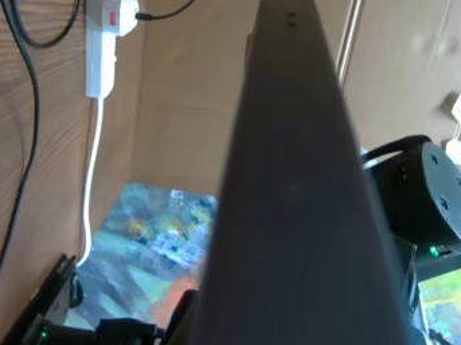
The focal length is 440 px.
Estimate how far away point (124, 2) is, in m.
0.562
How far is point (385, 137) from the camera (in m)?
1.022
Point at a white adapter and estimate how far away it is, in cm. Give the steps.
Location: (109, 6)
Endpoints: (86, 21), (136, 21)
Apparent span = 136 - 86 = 50 px
Actual span ≈ 6.4 cm
Depth = focal length × actual span / apparent span = 440 × 6.4 / 50 = 56.3 cm
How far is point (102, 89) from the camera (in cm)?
62.6
